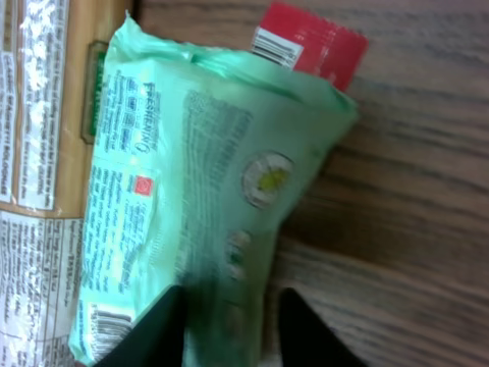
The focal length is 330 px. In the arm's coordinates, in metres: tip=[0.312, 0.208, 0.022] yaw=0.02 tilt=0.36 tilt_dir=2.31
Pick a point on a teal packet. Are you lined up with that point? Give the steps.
Teal packet: pixel (219, 130)
Going straight down, the gripper lands at: (254, 263)
Offset right in the image ≈ -0.005 m
Offset up in the image ≈ 0.048 m
Image right, in the arm's axes = (cos(yaw), sin(yaw)) = (cos(0.02), sin(0.02)) = (1.000, 0.020)
Image up, in the arm's axes = (-sin(yaw), cos(yaw)) = (-0.020, 1.000)
Move = offset right · image right + offset up · image up = -0.005 · (1.000, 0.020) + 0.048 · (-0.020, 1.000) = (-0.006, 0.048) m
Target = tip + move = (0.312, 0.208) + (-0.006, 0.048) = (0.306, 0.256) m
Distance to move = √((-0.006)² + 0.048²) = 0.048 m
Lined up (within 0.02 m)? 0.048 ≥ 0.02, so no
